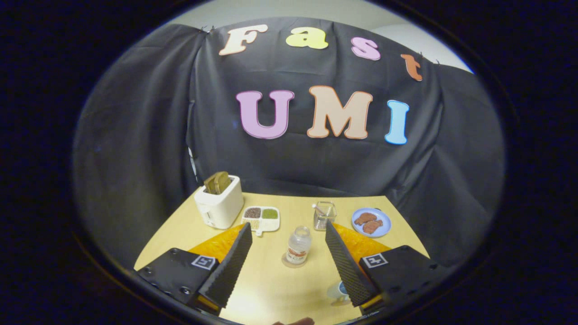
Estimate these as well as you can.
- Camera-to-white toaster located at column 219, row 203 range? Round it.
- Approximately 42 centimetres
- The bottle located at column 298, row 246 — depth? Round it.
- Approximately 31 centimetres
- Please report the distance between the lens and the blue plate located at column 381, row 232. Round it.
- Approximately 47 centimetres
- Range to the spot at pixel column 289, row 145? Round it.
- Approximately 77 centimetres
- Which one is less deep in the scene, the spot at pixel column 266, row 204 or the round coaster located at column 288, row 263?
- The round coaster located at column 288, row 263
- Which object, the spot at pixel column 327, row 275 or the white divided dish located at column 262, row 219, has more distance to the camera?
- The white divided dish located at column 262, row 219
- Give me the range from the camera to the spot at pixel column 240, row 214. Round it.
- Approximately 58 centimetres
- what is distance of the spot at pixel column 417, row 201 to the camera
Round it.
- Approximately 82 centimetres
